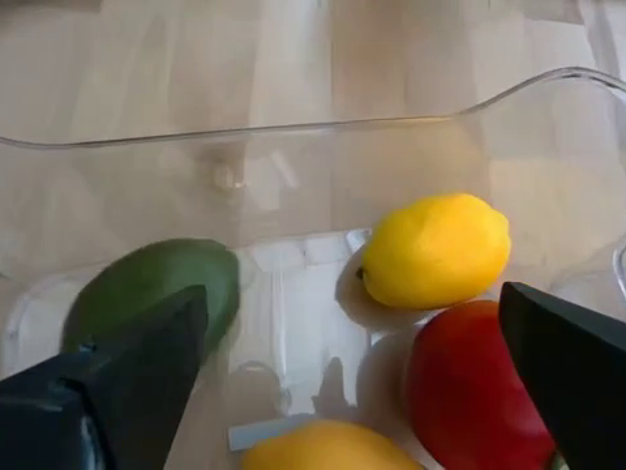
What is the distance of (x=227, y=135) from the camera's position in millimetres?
231

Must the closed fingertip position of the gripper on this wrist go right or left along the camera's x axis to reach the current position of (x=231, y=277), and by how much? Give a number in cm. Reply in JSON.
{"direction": "left", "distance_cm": 4.1}

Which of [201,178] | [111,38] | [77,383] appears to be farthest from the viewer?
[111,38]

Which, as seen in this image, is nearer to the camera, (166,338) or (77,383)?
(77,383)

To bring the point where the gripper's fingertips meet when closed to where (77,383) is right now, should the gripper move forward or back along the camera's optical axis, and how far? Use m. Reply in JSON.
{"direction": "back", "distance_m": 0.049}

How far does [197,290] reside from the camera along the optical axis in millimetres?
104

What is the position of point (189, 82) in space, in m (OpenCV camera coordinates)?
(-0.070, -0.086, 0.240)

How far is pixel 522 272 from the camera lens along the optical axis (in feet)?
0.757

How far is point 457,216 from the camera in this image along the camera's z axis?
0.176 meters

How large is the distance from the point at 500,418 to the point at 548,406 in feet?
0.184

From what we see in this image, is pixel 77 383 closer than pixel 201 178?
Yes

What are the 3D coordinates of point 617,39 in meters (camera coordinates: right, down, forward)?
(0.225, -0.144, 0.314)

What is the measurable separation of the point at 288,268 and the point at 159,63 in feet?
0.463

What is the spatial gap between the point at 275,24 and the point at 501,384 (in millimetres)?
238

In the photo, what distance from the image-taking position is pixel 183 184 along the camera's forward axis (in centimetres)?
21.7

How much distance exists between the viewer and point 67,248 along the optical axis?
0.640ft

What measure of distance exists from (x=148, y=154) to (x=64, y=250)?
0.062 m

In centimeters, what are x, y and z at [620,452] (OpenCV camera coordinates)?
(5.2, 3.7, 7.2)

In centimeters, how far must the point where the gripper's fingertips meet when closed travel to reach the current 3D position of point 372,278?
7.6

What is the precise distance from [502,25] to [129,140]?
262 millimetres

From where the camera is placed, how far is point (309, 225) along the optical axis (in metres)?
0.220

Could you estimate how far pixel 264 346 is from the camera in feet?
0.637

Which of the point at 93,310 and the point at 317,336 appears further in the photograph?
the point at 317,336

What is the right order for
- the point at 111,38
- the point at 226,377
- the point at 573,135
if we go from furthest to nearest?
the point at 573,135 > the point at 111,38 > the point at 226,377

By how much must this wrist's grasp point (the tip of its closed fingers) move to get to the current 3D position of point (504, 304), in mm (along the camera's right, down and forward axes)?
(38, -1, -3)

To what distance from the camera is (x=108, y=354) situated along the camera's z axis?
6.9 cm

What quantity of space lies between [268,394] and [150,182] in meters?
0.119
